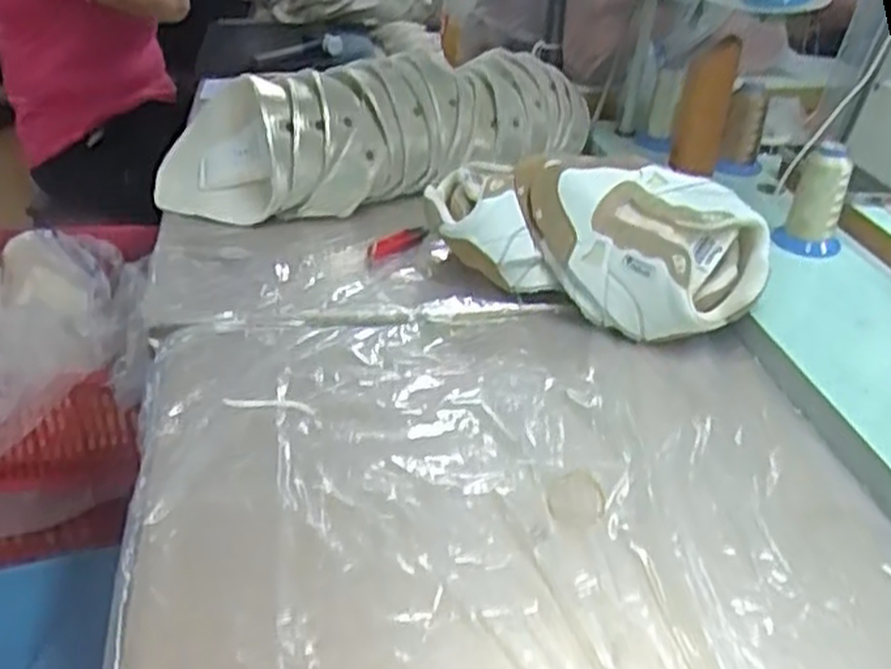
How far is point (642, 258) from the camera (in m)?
0.810
